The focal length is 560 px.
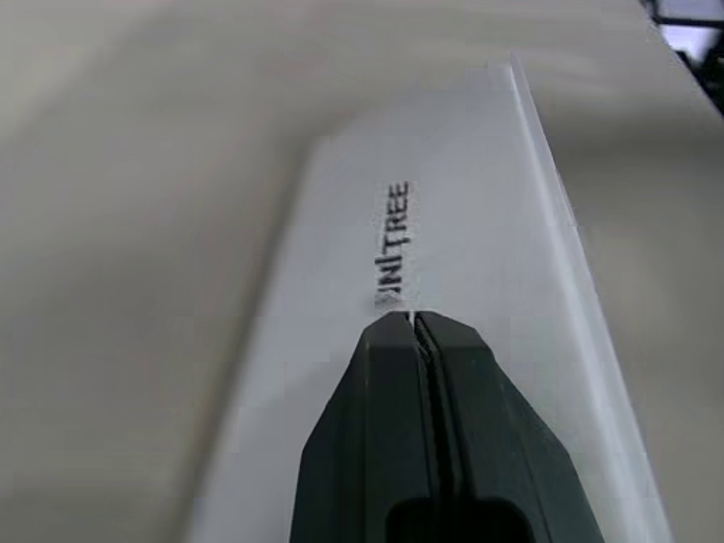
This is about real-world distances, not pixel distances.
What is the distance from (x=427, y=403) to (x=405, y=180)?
10.2 cm

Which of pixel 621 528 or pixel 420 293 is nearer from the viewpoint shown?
pixel 621 528

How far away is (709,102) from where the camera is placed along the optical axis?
353 millimetres

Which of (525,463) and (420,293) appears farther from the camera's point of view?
(420,293)

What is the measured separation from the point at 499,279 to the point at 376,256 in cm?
3.3

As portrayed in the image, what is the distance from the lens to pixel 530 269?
11.9 cm

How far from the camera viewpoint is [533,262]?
12.1 cm

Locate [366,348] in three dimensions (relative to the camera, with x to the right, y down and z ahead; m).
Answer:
(0.001, 0.011, 0.076)

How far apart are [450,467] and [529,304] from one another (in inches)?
2.26

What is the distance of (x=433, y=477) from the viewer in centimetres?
6.2

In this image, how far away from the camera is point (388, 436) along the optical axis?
63 mm

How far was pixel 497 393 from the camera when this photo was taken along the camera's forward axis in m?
0.069

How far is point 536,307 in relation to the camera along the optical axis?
0.362 ft

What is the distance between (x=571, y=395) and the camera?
9.3 cm

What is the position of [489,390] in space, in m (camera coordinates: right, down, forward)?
(0.016, 0.015, 0.070)
